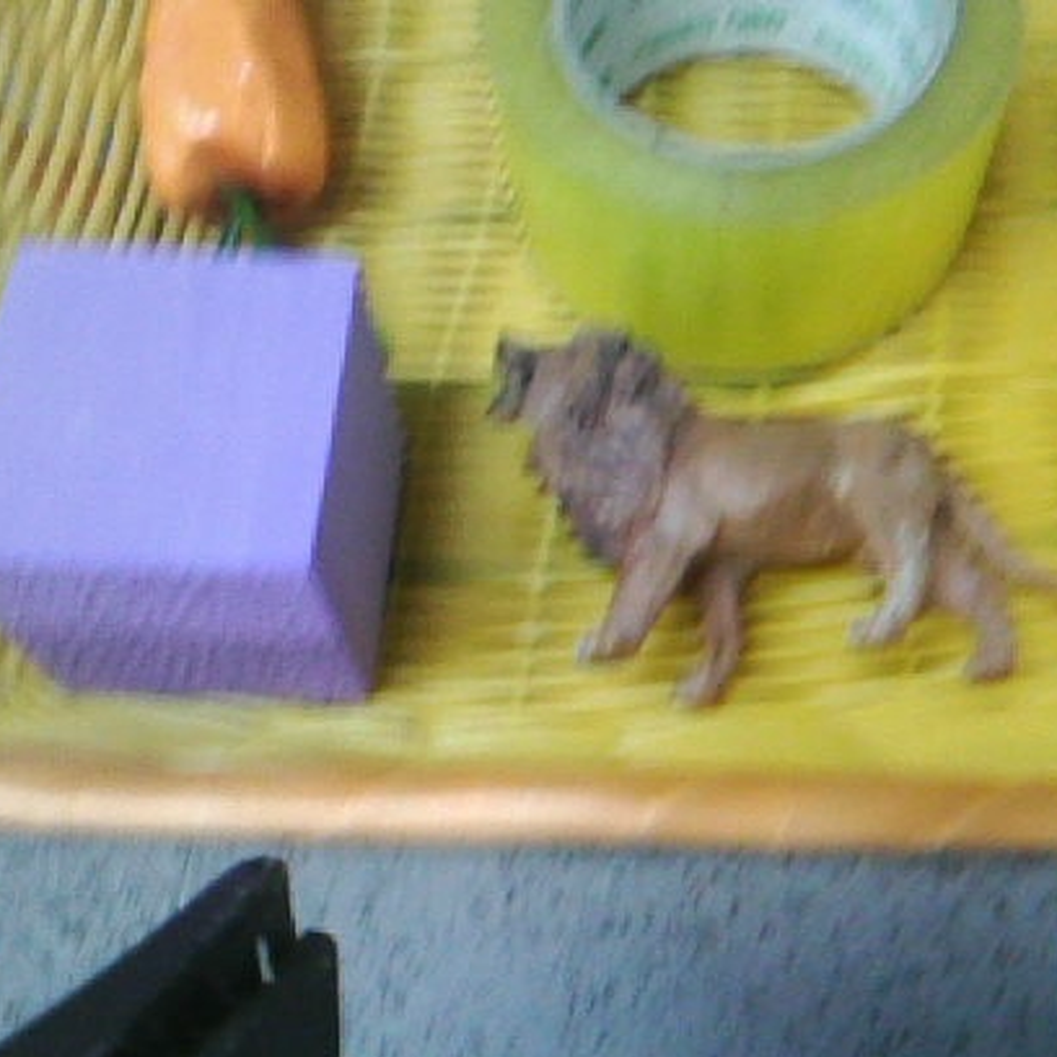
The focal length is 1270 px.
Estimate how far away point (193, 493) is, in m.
0.208
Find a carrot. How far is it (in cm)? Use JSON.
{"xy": [237, 123], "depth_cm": 27.5}
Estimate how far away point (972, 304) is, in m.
0.296
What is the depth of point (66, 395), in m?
0.215
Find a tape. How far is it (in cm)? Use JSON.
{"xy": [760, 260], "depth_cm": 25.2}
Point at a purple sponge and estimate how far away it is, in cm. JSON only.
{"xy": [172, 493], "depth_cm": 20.8}
